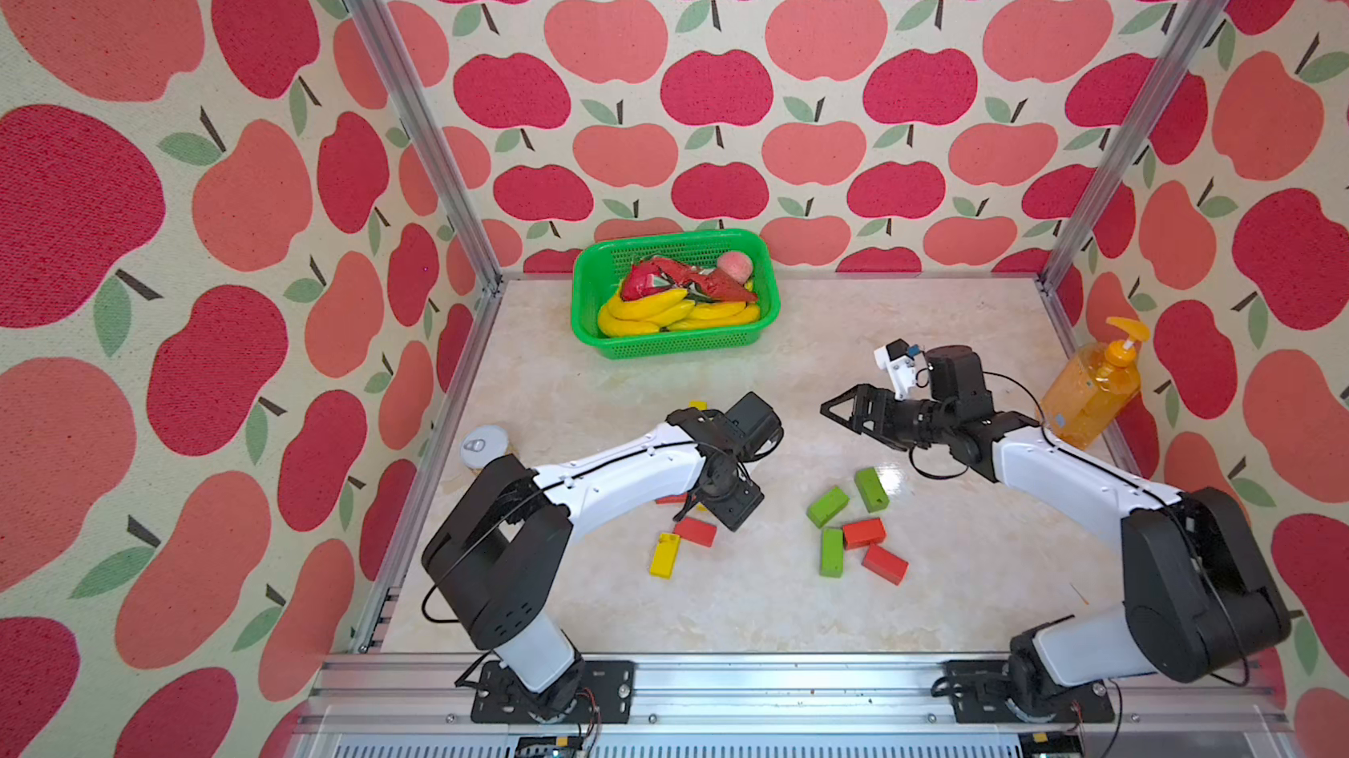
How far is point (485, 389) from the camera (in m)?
1.069
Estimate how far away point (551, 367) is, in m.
1.096
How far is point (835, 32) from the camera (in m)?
0.909
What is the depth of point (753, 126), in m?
1.026
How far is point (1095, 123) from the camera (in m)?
1.010
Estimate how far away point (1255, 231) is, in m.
0.772
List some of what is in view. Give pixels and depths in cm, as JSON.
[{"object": "red block", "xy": [882, 563], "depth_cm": 84.6}, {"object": "pink peach", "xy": [739, 264], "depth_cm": 116.0}, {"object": "yellow banana bunch", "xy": [644, 315], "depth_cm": 107.3}, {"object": "green plastic basket", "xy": [599, 264], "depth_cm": 115.2}, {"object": "red snack bag", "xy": [652, 276], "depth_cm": 110.9}, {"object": "orange soap dispenser bottle", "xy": [1086, 396], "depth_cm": 87.3}]
